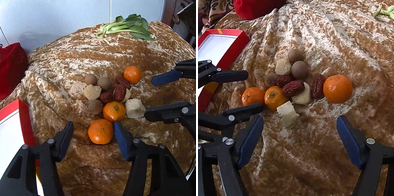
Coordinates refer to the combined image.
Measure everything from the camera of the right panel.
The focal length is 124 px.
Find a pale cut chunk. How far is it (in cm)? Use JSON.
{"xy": [288, 115], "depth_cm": 13.4}
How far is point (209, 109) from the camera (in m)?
0.187
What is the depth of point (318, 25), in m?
0.195
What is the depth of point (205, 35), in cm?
32.2
